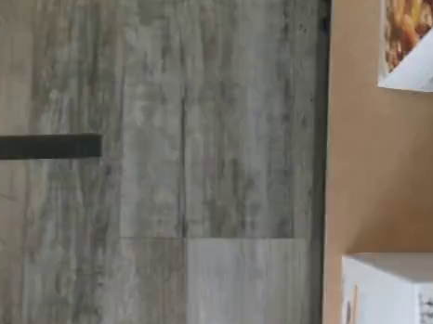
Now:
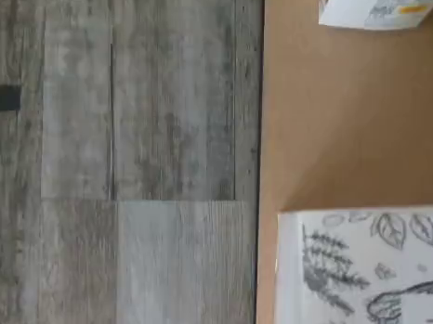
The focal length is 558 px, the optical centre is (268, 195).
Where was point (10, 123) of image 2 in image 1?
[92, 168]
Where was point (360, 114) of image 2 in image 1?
[415, 167]
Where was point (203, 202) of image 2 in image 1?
[263, 240]
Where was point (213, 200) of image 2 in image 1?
[273, 237]
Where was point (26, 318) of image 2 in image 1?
out of view
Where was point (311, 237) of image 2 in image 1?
[427, 303]
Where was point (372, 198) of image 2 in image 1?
[427, 242]
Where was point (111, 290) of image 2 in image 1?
[181, 320]
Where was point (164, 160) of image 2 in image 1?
[229, 201]
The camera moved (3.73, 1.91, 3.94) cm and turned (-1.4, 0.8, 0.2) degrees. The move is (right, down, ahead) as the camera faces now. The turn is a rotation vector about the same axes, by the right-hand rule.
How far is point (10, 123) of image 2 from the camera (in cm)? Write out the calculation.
Same point in image 1: (92, 168)
Lens distortion: small
Corrected for the turn = (92, 168) rotated by (1.4, -0.8, -0.2) degrees = (83, 155)
Parallax in x = 83 − 10 = 73 px
Pixels from centre = 83 − 268 = -185 px
Depth = (focal length × move right − pixels from centre × move ahead) / parallax = (558 × 3.73 − (-185) × 3.94) / 73 = (2081.34 − (-728.9)) / 73 = 2810.24 / 73 = 38.5 cm
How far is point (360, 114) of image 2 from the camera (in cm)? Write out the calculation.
Same point in image 1: (415, 167)
Lens distortion: small
Corrected for the turn = (415, 167) rotated by (1.4, -0.8, -0.2) degrees = (407, 153)
Parallax in x = 407 − 360 = 47 px
Pixels from centre = 407 − 268 = 139 px
Depth = (focal length × move right − pixels from centre × move ahead) / parallax = (558 × 3.73 − 139 × 3.94) / 47 = (2081.34 − 547.66) / 47 = 1533.68 / 47 = 32.6 cm
